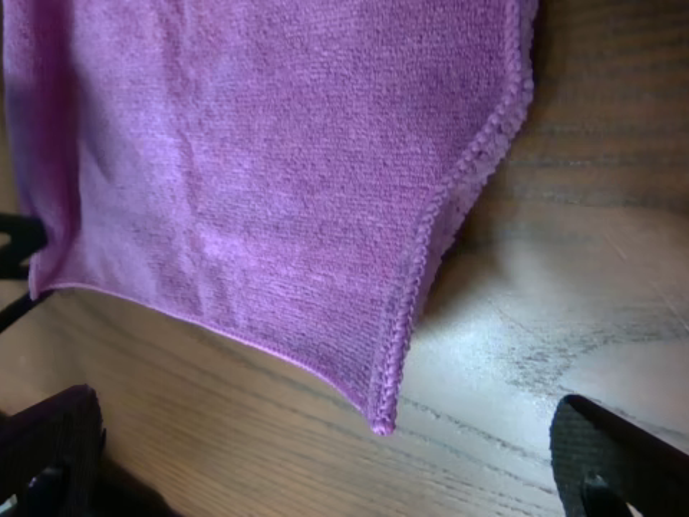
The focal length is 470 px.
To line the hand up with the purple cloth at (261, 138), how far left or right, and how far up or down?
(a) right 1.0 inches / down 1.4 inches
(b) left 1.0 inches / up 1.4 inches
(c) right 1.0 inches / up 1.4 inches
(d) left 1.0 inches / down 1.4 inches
(b) left 1.0 inches / up 1.4 inches

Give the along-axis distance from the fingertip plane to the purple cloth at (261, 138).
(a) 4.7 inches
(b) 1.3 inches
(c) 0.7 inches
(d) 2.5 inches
(a) 4.7 inches

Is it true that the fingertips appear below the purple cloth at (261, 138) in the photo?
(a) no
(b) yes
(b) yes

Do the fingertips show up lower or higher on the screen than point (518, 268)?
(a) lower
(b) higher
(a) lower

